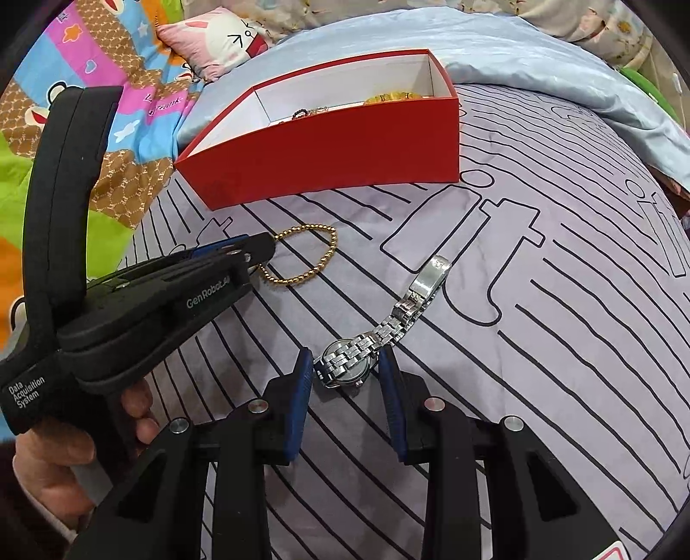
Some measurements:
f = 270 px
Question: Depth of the spot at column 458, row 315 from the viewer? Give it in inches. A rough figure will do. Leave out the unit.
Answer: 5

Question: How far into the scene is the spot at column 157, row 149, counting from the camera? Give it in inches. A rough figure will do. Leave out the unit.
Answer: 14

Question: What's the range from the camera to the spot at column 377, row 67? Give it in inches. A rough figure will do. Leave out the unit.
Answer: 9

Question: Less than 4 inches from the camera: is that where the spot at column 199, row 211 is?
Answer: no

Question: Of the two, the spot at column 524, row 223 and the spot at column 422, row 70, which one is farther back?
Answer: spot at column 422, row 70

Question: Determine whether the spot at column 418, row 266 is positioned at a distance of less than 8.8 inches from the camera.
Answer: yes

Question: I'd like to know the distance between the spot at column 199, row 211 and the spot at column 157, row 149. Give it in inches. A rough figure will do. Leave out the unit.
Answer: 11

